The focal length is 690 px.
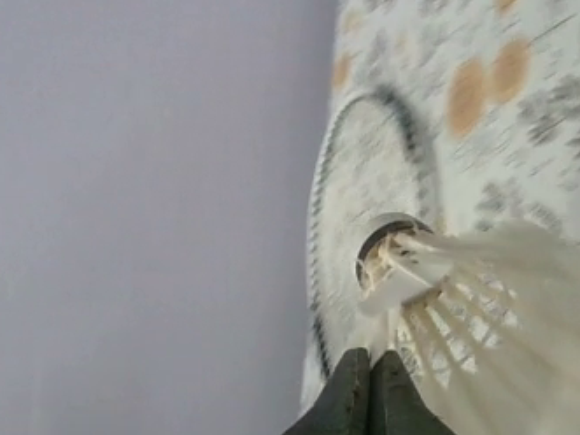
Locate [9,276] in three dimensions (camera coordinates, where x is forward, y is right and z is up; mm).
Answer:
(577, -223, -48)

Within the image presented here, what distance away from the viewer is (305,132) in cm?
63.0

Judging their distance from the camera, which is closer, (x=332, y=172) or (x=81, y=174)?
(x=332, y=172)

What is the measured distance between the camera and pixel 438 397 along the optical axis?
0.161 meters

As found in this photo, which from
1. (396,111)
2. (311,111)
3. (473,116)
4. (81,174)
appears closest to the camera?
(473,116)

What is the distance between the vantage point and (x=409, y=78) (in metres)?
0.417

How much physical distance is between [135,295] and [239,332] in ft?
0.310

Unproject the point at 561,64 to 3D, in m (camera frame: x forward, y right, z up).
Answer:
(0.264, 0.106, 0.060)

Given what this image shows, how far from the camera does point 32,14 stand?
579mm

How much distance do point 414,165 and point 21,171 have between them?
0.340m

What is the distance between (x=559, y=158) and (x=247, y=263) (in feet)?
1.297

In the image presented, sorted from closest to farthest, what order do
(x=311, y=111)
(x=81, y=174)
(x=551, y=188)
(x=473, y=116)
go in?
1. (x=551, y=188)
2. (x=473, y=116)
3. (x=81, y=174)
4. (x=311, y=111)

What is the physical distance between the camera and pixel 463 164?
0.334 metres

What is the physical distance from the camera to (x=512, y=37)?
0.303 m

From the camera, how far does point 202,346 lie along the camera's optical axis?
61.3cm

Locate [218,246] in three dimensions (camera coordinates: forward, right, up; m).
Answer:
(0.615, -0.062, -0.026)

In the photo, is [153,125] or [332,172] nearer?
[332,172]

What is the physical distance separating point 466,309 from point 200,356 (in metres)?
0.472

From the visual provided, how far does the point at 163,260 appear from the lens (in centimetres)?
60.5

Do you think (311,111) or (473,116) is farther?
(311,111)

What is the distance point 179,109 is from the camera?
23.88 inches

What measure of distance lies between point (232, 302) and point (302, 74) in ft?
0.697

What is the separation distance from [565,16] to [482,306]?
0.499ft
